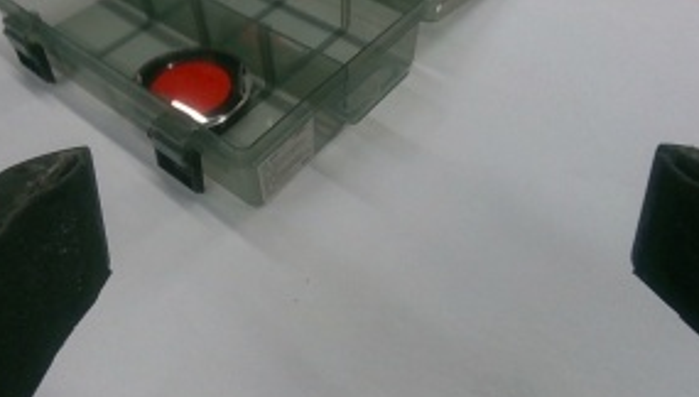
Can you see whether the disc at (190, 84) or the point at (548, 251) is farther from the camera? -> disc at (190, 84)
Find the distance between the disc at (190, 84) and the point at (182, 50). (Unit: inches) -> 1.1
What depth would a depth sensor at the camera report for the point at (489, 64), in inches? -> 11.5
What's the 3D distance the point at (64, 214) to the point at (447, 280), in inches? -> 6.5
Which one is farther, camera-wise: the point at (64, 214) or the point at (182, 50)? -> point at (182, 50)
